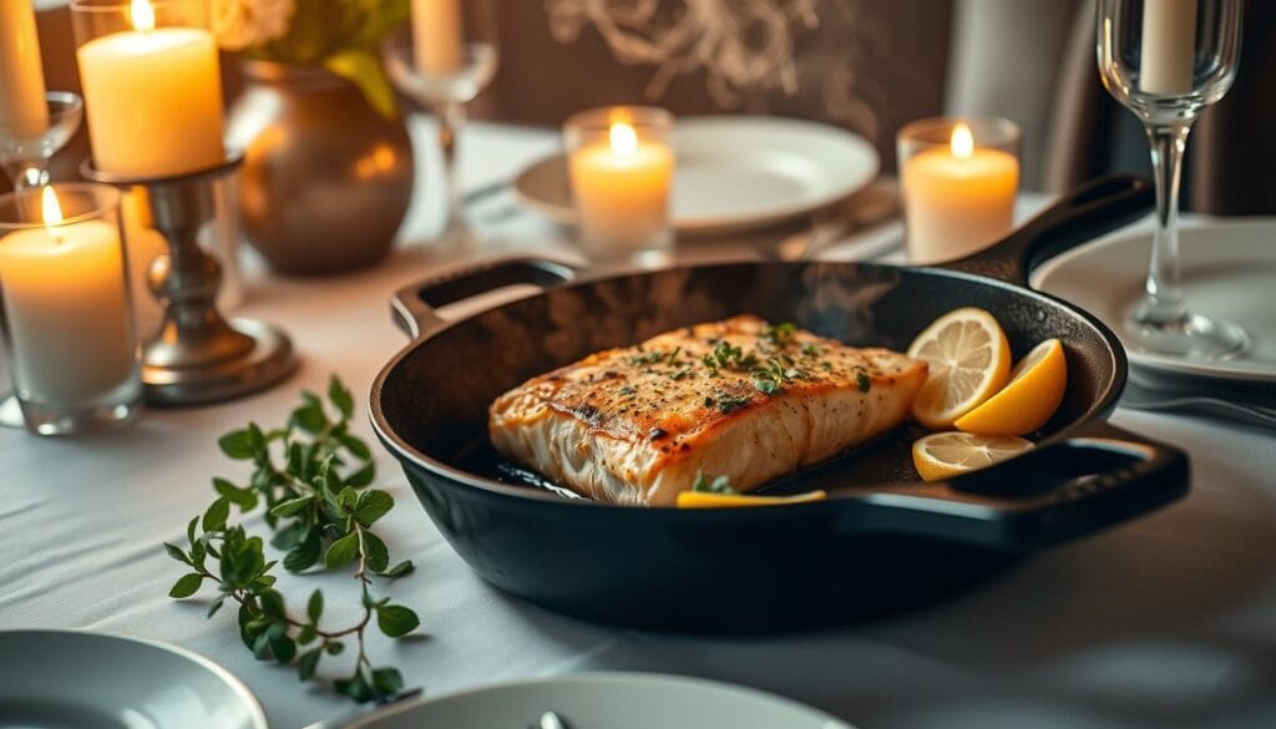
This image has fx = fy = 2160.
In the depth comparison of the metal candlestick holder seen at (192, 302) and the white dinner plate seen at (734, 172), the closer one is the metal candlestick holder.
From where the picture was taken, the cast iron skillet seen at (766, 541) is about 72.6 cm away.
From the viewpoint of this photo, the seared salmon fillet seen at (702, 411) is 85.1 cm away.
The surface at (292, 165) is at a depth of 115.7 cm.
The distance from the camera to the fresh oregano sprig seen at (308, 535) comes out to 85.0 cm.
The camera is separated from the surface at (773, 276) by 97.8 cm.
The depth at the surface at (657, 431) is 83.7 cm.
From where the picture was taken, the surface at (29, 438) is about 99.5 cm away.
